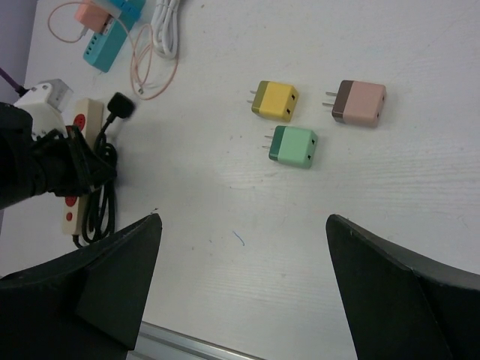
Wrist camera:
[request] Provide the 3D position vector of the green plug in the camera's frame, axes x right, y down, z forward, in inches.
[reply] (2.1, -1.7, 12.8)
[request] Find x, y, z, in inches, such that the yellow adapter is at the fingertip point plus (x, y, z) along the camera axes x right, y down, z forward.
[reply] (1.3, -4.5, 7.7)
